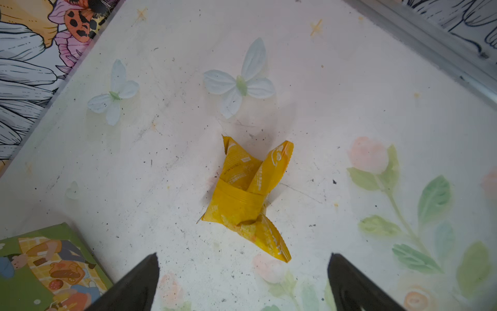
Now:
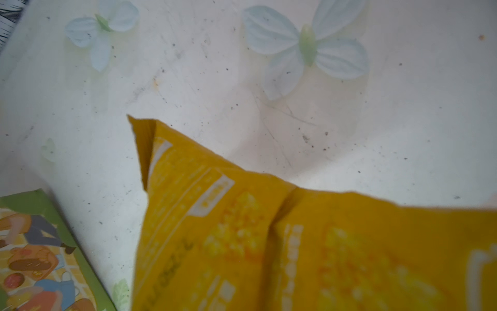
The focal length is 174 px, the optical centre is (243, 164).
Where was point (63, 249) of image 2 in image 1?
[87, 265]
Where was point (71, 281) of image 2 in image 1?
[96, 287]
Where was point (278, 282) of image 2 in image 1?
moved
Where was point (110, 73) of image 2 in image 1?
[121, 125]
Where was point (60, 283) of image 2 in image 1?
[88, 288]
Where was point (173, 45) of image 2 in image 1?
[163, 99]
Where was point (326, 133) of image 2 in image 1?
[262, 129]
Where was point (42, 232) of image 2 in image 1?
[70, 251]
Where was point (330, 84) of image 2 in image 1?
[258, 103]
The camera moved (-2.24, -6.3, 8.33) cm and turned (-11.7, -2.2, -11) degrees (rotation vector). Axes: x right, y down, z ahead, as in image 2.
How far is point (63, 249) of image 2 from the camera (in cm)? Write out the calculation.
Match in image 1: (87, 265)
Lens distortion: small, but non-square pixels can throw off triangulation
Depth by eye ≈ 22.9 cm
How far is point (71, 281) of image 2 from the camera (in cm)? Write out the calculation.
Match in image 1: (96, 287)
Lens distortion: small, but non-square pixels can throw off triangulation
Depth by eye ≈ 21.5 cm
